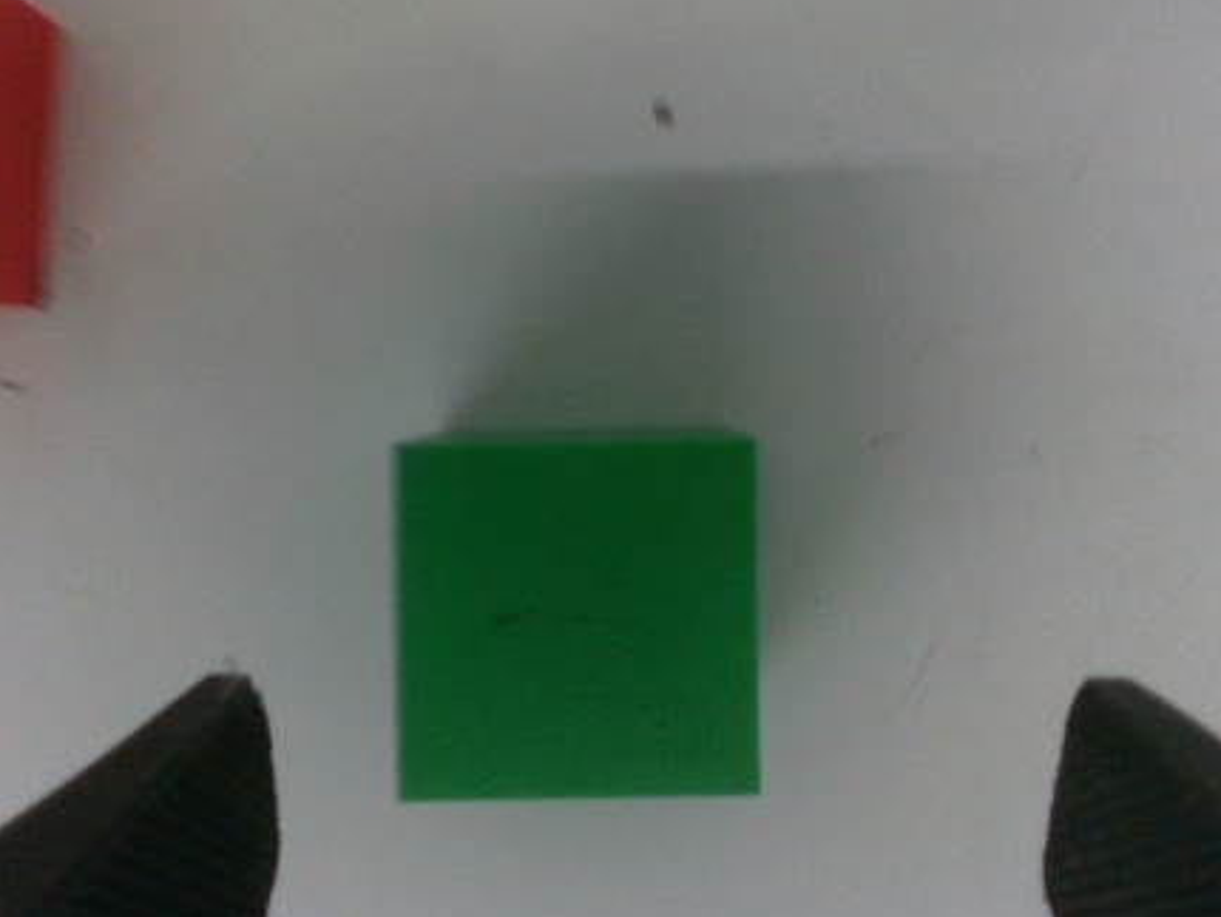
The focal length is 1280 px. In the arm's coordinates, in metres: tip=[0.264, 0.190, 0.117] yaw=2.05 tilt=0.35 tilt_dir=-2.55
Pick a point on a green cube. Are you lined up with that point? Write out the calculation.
Green cube: pixel (577, 532)
Where the gripper would land: (654, 675)
Gap right in the image ≈ -0.010 m
Gap up in the image ≈ 0.019 m
Image right, in the arm's axes = (cos(yaw), sin(yaw)) = (cos(2.05), sin(2.05)) = (-0.461, 0.887)
Image up, in the arm's axes = (-sin(yaw), cos(yaw)) = (-0.887, -0.461)
Move = gap right × image right + gap up × image up = -0.010 × (-0.461, 0.887) + 0.019 × (-0.887, -0.461) = (-0.012, -0.018) m
Goal = tip + move = (0.264, 0.190) + (-0.012, -0.018) = (0.252, 0.172) m
Distance to move = √((-0.012)² + (-0.018)²) = 0.022 m
Lined up (within 0.02 m)? 0.022 ≥ 0.02, so no
